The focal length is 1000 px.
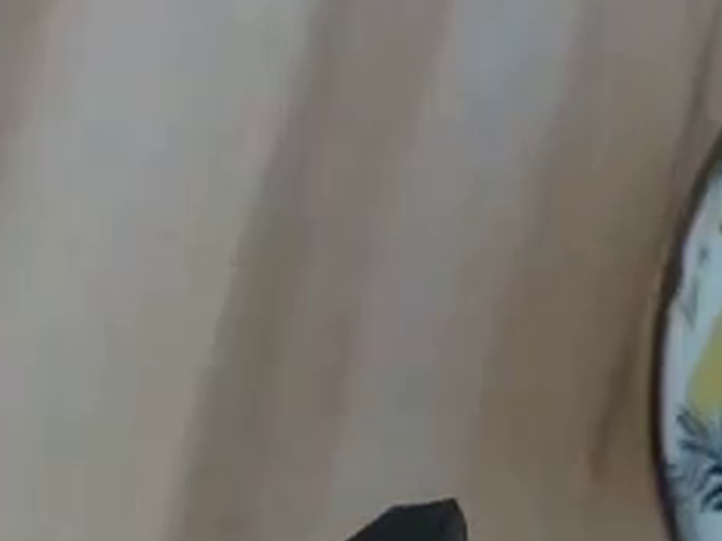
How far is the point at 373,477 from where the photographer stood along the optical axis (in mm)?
171

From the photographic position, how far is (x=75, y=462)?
6.52 inches

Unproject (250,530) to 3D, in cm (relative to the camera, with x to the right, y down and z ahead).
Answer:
(-1.8, 4.3, 16.9)

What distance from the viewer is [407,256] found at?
6.80 inches

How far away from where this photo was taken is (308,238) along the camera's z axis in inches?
6.73

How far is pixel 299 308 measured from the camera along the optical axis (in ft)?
0.559

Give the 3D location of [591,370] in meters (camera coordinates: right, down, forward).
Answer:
(0.042, 0.018, 0.176)

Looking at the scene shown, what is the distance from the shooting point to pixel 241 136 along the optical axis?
0.170 m

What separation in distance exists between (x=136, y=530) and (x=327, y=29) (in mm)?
88

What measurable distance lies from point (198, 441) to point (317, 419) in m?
0.019

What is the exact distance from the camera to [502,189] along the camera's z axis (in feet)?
0.574

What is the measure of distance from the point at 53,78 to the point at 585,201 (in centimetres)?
8.9

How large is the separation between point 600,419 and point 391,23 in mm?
79

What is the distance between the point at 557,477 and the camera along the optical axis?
0.175 metres

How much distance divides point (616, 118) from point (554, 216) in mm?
22

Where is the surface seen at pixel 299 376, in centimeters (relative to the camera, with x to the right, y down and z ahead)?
(-1.0, 1.8, 17.0)

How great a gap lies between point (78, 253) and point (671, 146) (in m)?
0.104

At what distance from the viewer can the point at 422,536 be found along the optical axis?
8.9 centimetres
